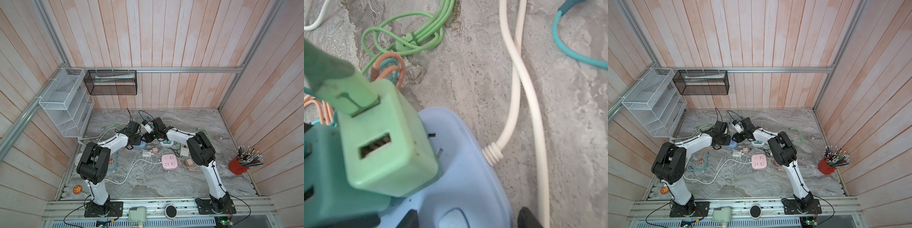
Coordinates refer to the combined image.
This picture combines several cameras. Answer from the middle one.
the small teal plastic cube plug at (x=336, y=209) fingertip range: 6cm
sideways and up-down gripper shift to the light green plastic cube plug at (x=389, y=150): left: 3cm, up: 5cm
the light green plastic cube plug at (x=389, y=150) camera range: 6cm
